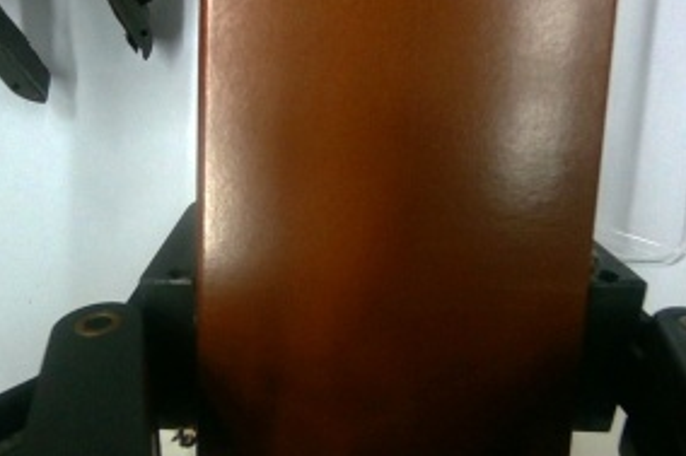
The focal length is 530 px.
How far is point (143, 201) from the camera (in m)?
0.24
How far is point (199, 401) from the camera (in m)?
0.07
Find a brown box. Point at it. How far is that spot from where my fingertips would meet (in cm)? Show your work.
Where the fingertips would meet: at (354, 237), depth ≈ 11.2 cm
Brown box: at (407, 196), depth ≈ 6.8 cm
Ahead = object depth - fingertip depth = 6.8 - 11.2 = -4.4 cm
Right of the fingertips ≈ 0.3 cm
Down from the fingertips ≈ -0.8 cm
Distance = sqrt(ahead^2 + right^2 + down^2) = sqrt((-4.4)^2 + 0.3^2 + (-0.8)^2) = 4.5 cm
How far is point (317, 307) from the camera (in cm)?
7.0
